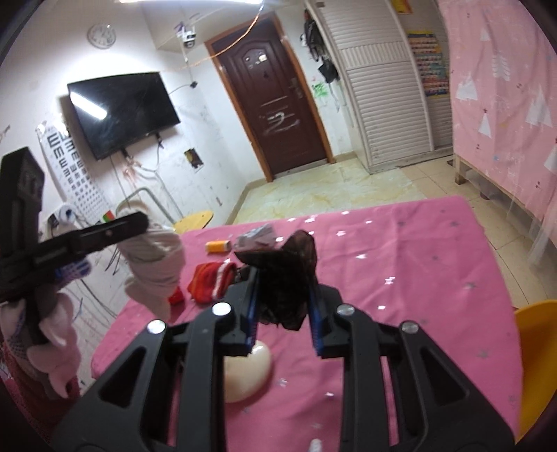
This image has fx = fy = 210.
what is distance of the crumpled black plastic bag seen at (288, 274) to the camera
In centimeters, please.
9.1 cm.
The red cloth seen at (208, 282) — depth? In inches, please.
11.1 in.
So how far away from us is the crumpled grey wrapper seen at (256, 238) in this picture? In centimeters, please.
27.6 cm.
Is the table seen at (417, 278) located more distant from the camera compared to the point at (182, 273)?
No.
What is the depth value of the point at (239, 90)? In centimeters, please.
220.1 cm.
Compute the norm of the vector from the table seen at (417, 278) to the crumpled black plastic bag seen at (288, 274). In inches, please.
6.6 in.
